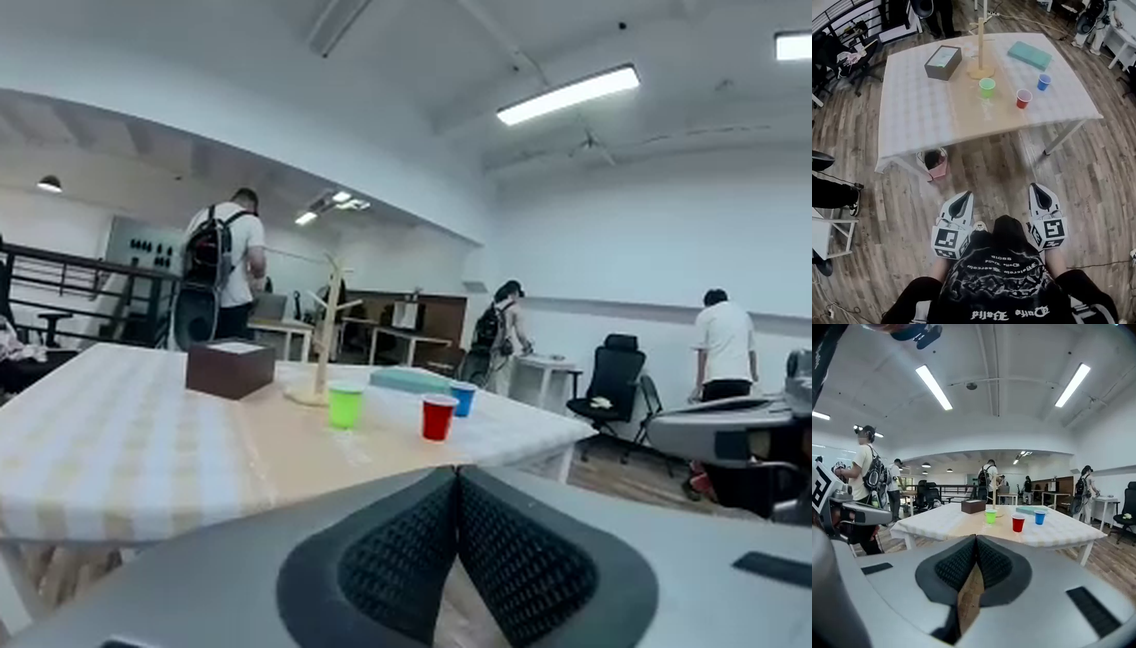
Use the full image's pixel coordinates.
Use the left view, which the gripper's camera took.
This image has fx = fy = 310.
For the point at (579, 461) versus the green cup located at (345, 405), closer to the camera is the green cup located at (345, 405).
Relative to the camera, the point at (244, 385) sits at a depth of 64 cm.
Comparing the point at (379, 446) with the point at (502, 227), the object at greater depth is the point at (502, 227).
In camera coordinates, the point at (371, 170) has a depth of 308 cm.
Looking through the camera, the point at (165, 234) is about 464 cm away.
Looking through the camera, the point at (658, 266) is about 248 cm away.
